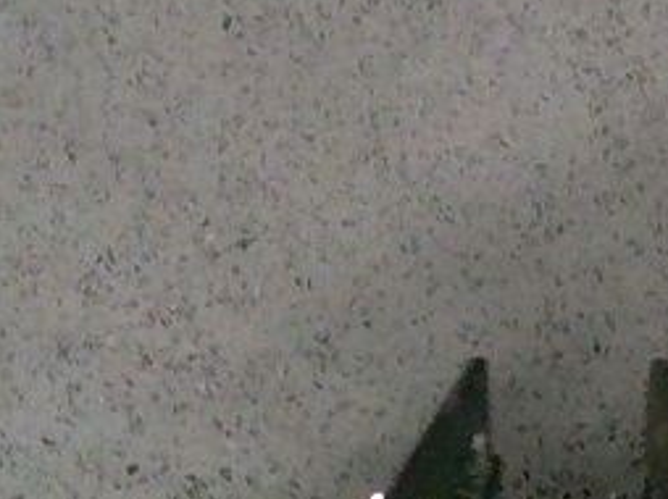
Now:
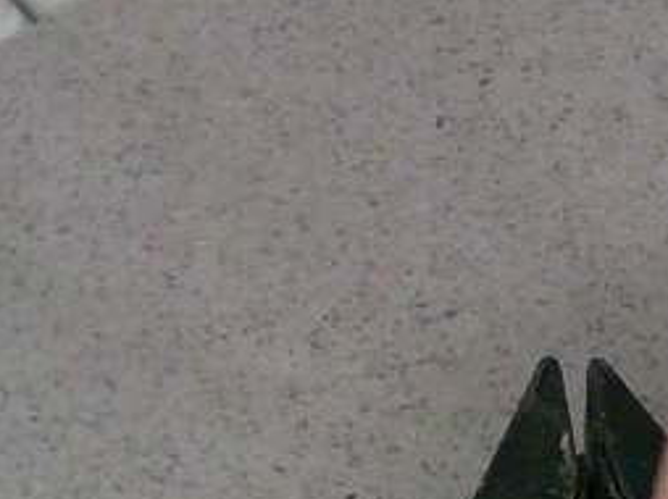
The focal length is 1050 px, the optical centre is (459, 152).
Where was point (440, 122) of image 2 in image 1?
[227, 22]
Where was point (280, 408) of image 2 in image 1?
[48, 369]
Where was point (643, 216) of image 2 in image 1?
[461, 116]
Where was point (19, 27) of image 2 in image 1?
out of view
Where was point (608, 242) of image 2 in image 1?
[422, 149]
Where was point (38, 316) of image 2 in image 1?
out of view
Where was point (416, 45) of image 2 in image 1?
out of view
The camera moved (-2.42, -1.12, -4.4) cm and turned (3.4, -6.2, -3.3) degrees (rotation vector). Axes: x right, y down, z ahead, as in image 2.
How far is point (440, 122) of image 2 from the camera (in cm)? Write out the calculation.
Match in image 1: (227, 22)
Lens distortion: small
Corrected for the turn = (227, 22) rotated by (-3.4, 6.2, 3.3) degrees = (351, 77)
Shift in x = 351 - 440 = -89 px
Pixels from centre = 351 - 459 = -108 px
Depth = (focal length * move right - pixels from centre * move ahead) / shift = (1050 * (-2.42) - (-108) * (-4.4)) / (-89) = (-2541 - 475.2) / (-89) = -3016.2 / (-89) = 33.9 cm
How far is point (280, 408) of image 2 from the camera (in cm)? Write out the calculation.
Match in image 1: (48, 369)
Lens distortion: small
Corrected for the turn = (48, 369) rotated by (-3.4, 6.2, 3.3) degrees = (157, 405)
Shift in x = 157 - 280 = -123 px
Pixels from centre = 157 - 459 = -302 px
Depth = (focal length * move right - pixels from centre * move ahead) / shift = (1050 * (-2.42) - (-302) * (-4.4)) / (-123) = (-2541 - 1328.8) / (-123) = -3869.8 / (-123) = 31.5 cm
